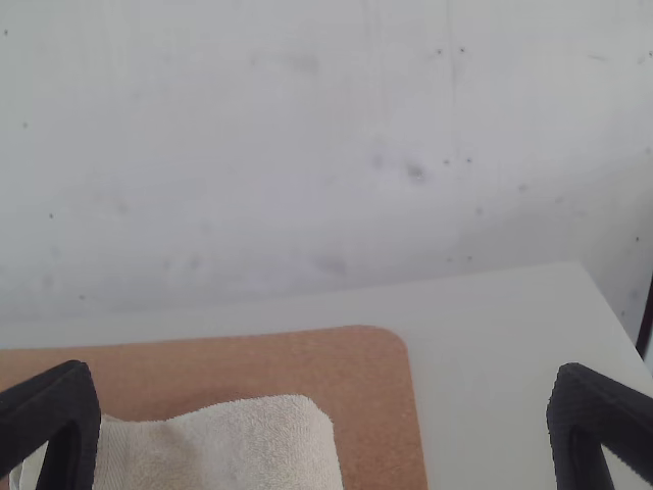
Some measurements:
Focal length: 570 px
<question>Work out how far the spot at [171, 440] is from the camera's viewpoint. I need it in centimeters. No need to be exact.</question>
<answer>35 cm.</answer>
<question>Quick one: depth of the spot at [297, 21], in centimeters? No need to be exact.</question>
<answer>66 cm.</answer>
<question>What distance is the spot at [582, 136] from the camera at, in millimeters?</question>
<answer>749 mm.</answer>
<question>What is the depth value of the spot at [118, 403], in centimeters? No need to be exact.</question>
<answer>41 cm.</answer>
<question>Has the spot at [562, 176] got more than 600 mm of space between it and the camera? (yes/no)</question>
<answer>Yes.</answer>
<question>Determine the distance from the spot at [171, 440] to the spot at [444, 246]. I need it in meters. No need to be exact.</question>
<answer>0.58 m.</answer>
